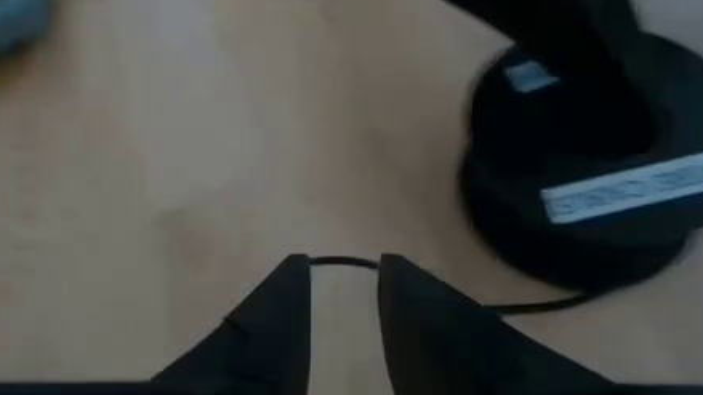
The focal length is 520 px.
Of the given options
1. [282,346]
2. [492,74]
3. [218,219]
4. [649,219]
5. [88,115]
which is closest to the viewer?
[282,346]

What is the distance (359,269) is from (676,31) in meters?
0.141

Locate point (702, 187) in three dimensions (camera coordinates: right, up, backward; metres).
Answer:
(0.083, 0.002, -0.132)

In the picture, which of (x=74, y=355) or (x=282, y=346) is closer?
(x=282, y=346)

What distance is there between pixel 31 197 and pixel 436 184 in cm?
15.5

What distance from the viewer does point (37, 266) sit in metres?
0.180

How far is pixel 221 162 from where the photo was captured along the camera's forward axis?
0.191 m

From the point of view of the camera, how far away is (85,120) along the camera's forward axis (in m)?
0.207

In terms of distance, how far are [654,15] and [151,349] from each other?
211 millimetres

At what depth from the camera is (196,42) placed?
8.63 inches

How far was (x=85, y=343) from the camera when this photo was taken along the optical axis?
16.5 cm

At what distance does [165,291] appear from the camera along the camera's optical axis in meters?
0.171

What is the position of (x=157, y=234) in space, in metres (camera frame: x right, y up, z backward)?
(-0.069, -0.013, -0.181)

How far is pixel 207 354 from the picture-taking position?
0.209 ft

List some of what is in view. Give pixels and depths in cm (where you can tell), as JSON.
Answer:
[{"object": "disc", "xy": [612, 170], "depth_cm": 13.7}, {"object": "wire", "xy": [340, 263]}]

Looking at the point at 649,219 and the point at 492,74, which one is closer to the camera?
the point at 649,219

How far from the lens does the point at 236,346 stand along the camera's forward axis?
0.217ft

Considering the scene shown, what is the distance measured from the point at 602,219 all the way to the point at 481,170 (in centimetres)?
3.1
